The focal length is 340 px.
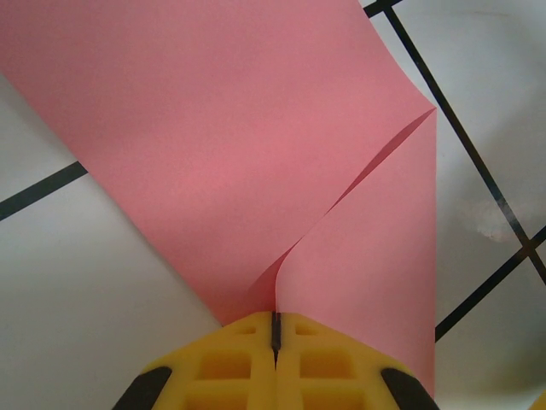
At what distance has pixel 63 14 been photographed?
0.089m

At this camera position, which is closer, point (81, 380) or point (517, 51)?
point (81, 380)

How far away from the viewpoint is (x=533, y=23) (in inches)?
5.08

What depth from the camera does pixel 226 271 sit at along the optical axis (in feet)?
0.308

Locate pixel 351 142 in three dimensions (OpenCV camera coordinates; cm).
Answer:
(2.5, -2.0, 10.6)

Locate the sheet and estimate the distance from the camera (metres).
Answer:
(213, 154), 0.096 metres

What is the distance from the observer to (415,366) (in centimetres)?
10.5

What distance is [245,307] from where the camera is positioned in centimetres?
9.4

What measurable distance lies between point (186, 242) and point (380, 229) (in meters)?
0.060

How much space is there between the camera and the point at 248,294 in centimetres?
9.5

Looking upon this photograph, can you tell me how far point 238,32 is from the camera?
3.95 inches

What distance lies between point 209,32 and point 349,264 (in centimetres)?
8.1

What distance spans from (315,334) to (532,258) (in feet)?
0.309

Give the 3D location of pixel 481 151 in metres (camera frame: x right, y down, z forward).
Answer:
(0.074, -0.020, 0.118)

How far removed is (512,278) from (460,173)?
0.135ft

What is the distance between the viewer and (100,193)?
0.088 meters

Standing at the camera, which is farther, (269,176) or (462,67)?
(462,67)
